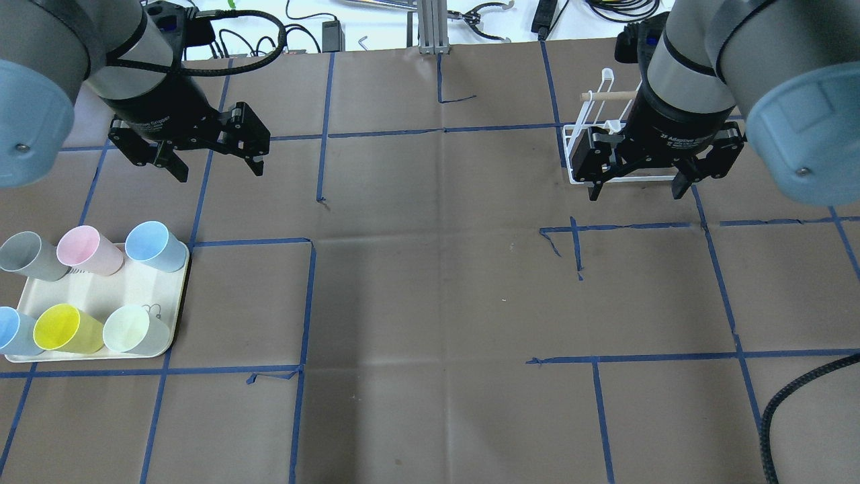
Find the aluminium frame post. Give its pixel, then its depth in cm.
(433, 36), 102.7 cm
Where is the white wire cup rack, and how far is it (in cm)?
(604, 110), 97.5 cm
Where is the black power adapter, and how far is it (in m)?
(332, 35), 1.212 m
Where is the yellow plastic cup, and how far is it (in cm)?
(60, 327), 80.7 cm
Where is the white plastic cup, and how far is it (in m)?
(130, 329), 0.803 m
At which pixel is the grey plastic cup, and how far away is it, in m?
(23, 253), 0.860 m
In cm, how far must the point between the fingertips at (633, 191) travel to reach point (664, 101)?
18.0
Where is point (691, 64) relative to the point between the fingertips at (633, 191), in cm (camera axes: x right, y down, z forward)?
-4.6, -6.8, -20.4
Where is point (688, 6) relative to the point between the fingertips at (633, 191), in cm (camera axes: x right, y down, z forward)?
-6.1, -9.7, -22.7
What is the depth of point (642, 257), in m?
0.842
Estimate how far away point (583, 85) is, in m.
1.009
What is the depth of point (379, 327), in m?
0.820
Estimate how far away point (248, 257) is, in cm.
88.8
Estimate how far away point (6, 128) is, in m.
0.251
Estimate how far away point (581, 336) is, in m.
0.793
